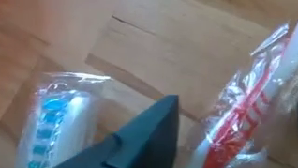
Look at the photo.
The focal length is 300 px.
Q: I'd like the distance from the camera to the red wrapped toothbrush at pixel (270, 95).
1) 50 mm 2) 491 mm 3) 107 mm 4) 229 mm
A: 3)
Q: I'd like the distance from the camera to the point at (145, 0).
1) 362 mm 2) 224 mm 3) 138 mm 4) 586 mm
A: 3)
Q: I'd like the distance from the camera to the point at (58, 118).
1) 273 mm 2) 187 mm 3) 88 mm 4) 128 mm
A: 4)
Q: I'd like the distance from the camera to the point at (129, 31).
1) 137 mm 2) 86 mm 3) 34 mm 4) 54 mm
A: 1)
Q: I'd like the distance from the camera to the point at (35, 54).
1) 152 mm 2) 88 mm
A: 1)
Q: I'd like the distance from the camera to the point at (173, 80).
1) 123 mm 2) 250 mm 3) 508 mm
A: 1)
